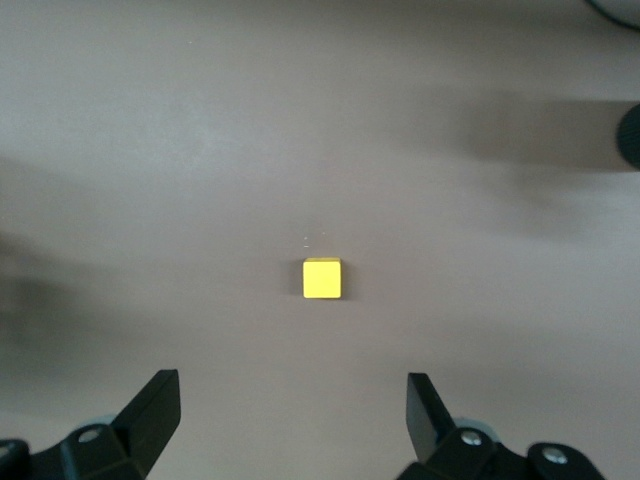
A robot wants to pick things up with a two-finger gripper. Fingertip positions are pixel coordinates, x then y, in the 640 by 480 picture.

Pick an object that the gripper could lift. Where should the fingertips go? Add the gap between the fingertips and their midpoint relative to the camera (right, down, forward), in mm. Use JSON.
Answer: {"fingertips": [[299, 275], [347, 276]], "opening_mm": 68, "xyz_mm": [1, 49, 552]}

